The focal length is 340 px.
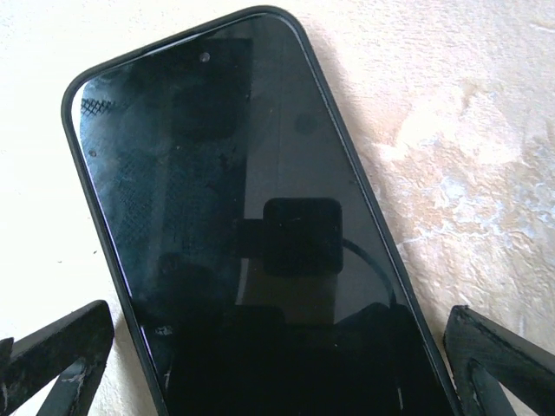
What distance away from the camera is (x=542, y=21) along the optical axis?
0.352 feet

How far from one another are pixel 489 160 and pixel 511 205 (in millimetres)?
15

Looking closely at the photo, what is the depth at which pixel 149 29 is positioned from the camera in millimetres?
111

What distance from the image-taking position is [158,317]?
0.305 feet

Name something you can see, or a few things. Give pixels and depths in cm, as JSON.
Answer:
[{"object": "phone", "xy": [251, 199], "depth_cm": 9.6}]

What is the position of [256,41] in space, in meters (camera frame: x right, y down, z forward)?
(-0.006, -0.048, 0.100)

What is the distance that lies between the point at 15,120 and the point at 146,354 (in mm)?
85

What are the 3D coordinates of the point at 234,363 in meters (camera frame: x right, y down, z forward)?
(-0.011, 0.043, 0.092)

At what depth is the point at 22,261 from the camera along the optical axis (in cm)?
10.3

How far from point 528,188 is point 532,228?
12 millimetres

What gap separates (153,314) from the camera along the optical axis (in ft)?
0.305

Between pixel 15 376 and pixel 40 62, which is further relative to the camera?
pixel 40 62

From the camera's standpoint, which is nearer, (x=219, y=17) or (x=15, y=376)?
(x=15, y=376)

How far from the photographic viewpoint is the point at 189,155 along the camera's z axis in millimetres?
98

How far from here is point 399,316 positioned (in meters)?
0.093

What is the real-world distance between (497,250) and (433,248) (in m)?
0.019

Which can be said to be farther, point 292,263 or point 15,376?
point 292,263

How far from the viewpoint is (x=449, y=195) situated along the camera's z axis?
0.102 m
